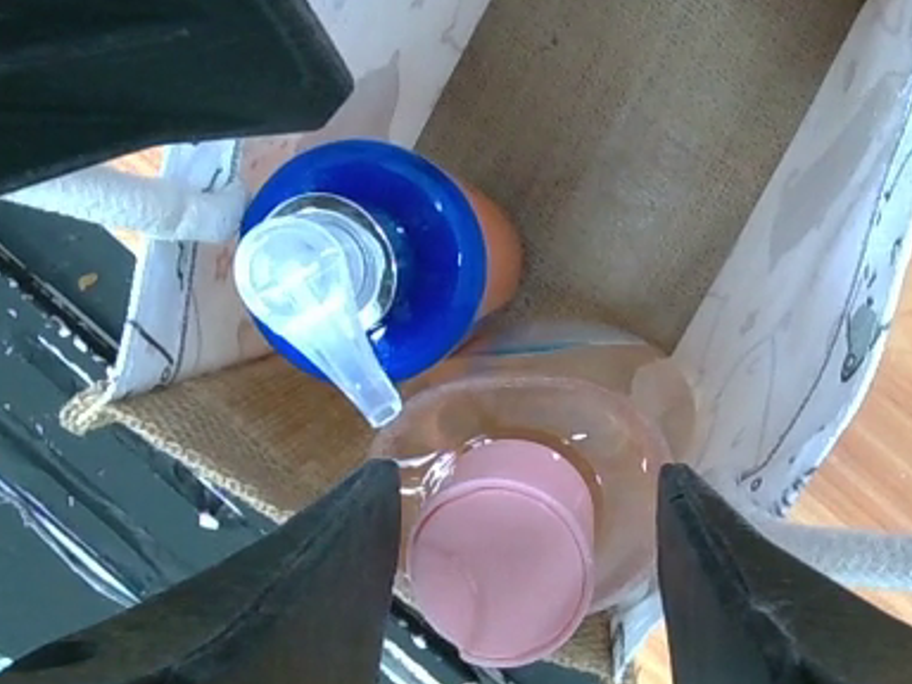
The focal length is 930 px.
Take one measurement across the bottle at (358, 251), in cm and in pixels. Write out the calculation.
Physical size ≈ 5.5 cm
Endpoints: (276, 172), (457, 346)
Size in the image = sqrt((457 - 276)^2 + (346 - 172)^2) = 251 px
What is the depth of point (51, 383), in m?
0.348
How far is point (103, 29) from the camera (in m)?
0.099
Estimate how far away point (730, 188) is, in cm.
32.8
